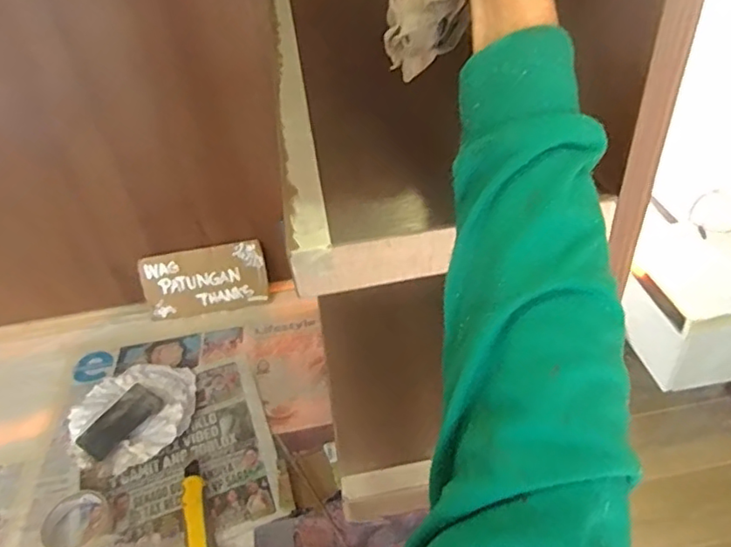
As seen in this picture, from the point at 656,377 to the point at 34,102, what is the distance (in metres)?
1.401

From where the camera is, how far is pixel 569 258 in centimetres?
22.7

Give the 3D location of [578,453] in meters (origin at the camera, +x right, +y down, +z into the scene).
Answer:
(0.080, 0.067, 0.212)

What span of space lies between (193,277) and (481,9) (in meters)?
0.875

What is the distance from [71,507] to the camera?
78.2 cm

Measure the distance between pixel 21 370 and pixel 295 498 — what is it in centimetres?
56.4

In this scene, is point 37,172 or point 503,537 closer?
point 503,537

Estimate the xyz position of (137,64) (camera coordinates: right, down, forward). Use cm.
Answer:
(-33.8, -30.9, 86.3)

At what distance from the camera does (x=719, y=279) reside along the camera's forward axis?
144.8 centimetres

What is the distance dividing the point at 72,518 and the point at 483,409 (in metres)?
0.742

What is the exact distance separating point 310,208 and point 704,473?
5.048 ft

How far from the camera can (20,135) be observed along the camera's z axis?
2.964 feet

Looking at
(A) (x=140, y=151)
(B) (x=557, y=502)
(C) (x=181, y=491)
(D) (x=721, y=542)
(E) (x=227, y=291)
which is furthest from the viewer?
(D) (x=721, y=542)

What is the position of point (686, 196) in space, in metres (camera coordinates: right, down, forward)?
(0.853, -0.203, 1.506)

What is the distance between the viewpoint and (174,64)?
0.873 metres

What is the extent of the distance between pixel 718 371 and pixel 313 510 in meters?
1.141

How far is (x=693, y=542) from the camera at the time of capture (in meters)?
1.383

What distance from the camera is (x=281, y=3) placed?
2.319 feet

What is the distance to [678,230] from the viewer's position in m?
1.524

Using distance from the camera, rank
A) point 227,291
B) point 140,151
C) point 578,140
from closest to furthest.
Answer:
1. point 578,140
2. point 140,151
3. point 227,291

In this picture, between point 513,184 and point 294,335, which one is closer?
point 513,184

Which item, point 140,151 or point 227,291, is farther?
point 227,291

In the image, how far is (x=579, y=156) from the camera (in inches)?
9.27
